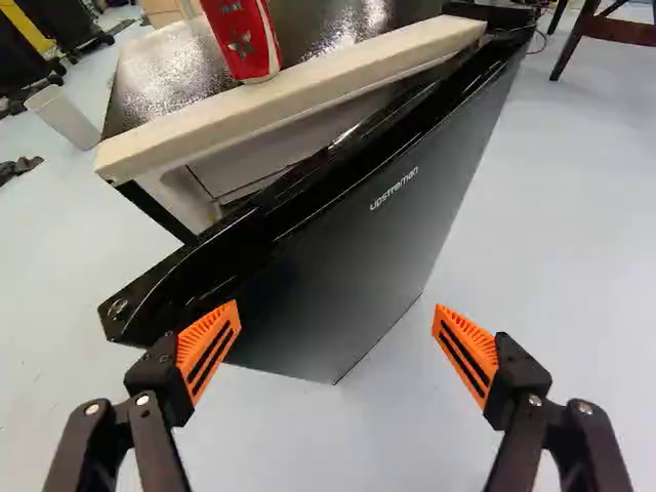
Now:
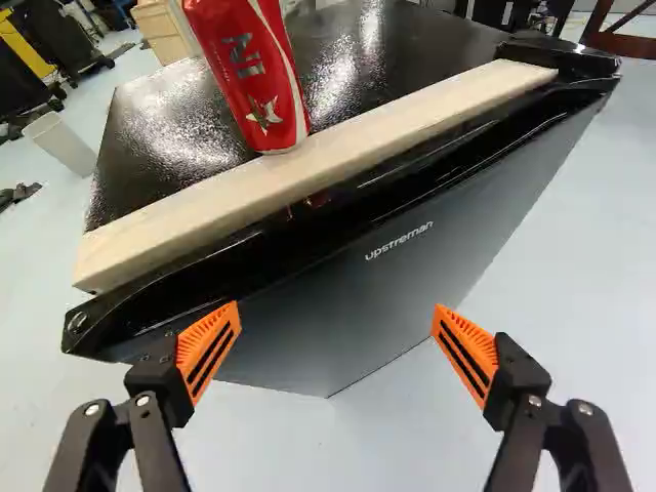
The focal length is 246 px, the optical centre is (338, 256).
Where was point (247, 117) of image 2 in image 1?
[229, 47]
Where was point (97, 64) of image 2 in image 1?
[97, 40]
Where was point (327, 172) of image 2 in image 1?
[293, 94]
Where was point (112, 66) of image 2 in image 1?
[111, 42]
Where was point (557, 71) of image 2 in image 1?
[486, 23]
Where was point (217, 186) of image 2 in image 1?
[208, 104]
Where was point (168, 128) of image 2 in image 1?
[169, 69]
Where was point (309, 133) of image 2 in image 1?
[281, 67]
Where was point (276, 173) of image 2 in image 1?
[253, 95]
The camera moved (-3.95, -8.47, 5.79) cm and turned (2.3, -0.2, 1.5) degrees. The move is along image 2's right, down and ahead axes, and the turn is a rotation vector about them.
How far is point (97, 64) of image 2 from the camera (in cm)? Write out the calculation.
Same point in image 1: (97, 40)
Lens distortion: too large to triangulate
Depth ~ 326.2 cm
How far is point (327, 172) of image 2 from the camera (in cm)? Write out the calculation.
Same point in image 1: (293, 94)
Lens distortion: small
With the camera's turn undone = (293, 94) rotated by (-2.3, 0.2, -1.5) degrees = (291, 109)
Shift in y = 109 - 172 = -63 px
Pixels from centre = 109 - 256 = -147 px
Depth = (focal length * move down - pixels from centre * move ahead) / shift = (246 * (-8.47) - (-147) * 5.79) / (-63) = (-2083.62 - (-851.13)) / (-63) = -1232.49 / (-63) = 19.6 cm
